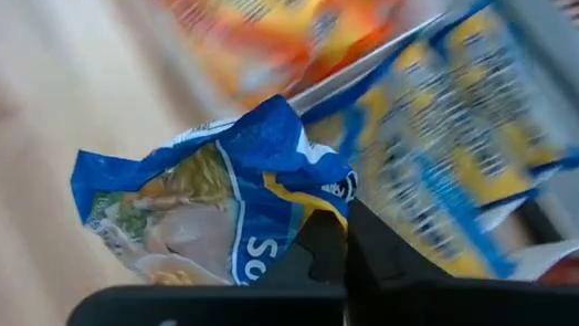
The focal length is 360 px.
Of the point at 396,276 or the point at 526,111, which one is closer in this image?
the point at 396,276

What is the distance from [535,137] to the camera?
0.23 meters

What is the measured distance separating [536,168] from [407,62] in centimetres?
11.2

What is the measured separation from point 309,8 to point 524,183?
0.594 feet

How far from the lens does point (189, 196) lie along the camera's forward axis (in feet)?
0.35

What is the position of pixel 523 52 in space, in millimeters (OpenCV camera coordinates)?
(156, -74, 228)

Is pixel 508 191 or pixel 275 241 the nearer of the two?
pixel 275 241

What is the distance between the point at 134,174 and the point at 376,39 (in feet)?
0.58

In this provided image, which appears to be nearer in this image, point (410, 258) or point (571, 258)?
point (410, 258)

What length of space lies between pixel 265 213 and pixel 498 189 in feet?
0.66

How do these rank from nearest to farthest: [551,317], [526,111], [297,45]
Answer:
[551,317] < [297,45] < [526,111]

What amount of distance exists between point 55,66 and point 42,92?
0.02m

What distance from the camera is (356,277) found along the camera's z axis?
77 mm

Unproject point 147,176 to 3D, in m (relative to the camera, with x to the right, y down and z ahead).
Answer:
(-0.044, 0.004, 0.112)

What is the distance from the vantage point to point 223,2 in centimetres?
21.2

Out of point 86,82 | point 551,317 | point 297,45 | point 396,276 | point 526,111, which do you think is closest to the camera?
point 551,317

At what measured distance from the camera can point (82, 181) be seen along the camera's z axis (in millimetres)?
115

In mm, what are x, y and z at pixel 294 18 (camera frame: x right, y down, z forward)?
(3, -82, 199)

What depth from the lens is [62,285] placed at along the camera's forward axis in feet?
0.80

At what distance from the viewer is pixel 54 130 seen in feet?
0.88

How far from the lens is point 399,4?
26.7cm

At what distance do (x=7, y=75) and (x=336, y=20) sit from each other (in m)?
0.25

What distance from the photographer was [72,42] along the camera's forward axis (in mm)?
286
